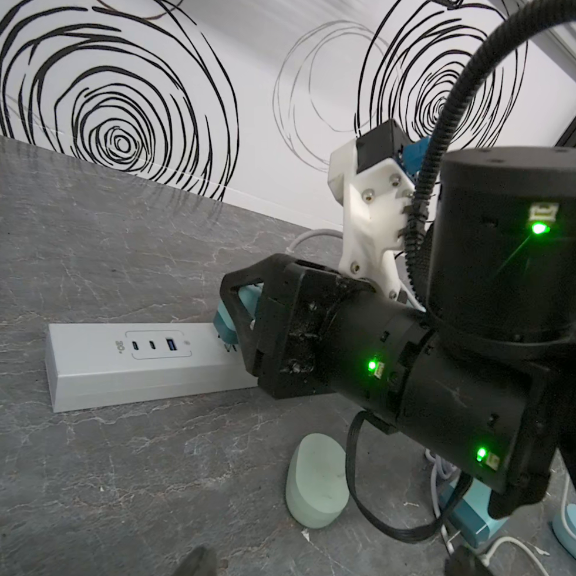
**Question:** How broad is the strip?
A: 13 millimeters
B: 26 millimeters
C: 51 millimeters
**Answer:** C

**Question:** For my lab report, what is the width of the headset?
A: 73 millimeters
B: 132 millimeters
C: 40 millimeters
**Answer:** C

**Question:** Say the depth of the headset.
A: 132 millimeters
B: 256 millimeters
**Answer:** B

